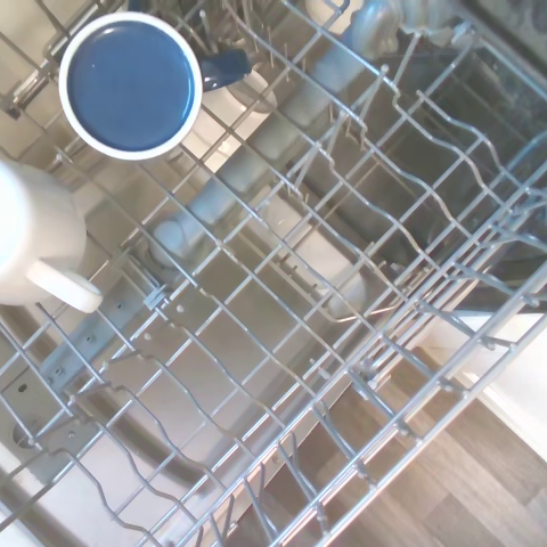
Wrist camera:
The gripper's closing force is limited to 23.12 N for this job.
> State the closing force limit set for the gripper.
23.12 N
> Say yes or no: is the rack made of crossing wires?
yes, it is
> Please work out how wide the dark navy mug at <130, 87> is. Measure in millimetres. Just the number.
81
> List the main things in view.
two mugs, dishwasher rack, wooden floor
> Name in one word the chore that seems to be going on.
dishwashing
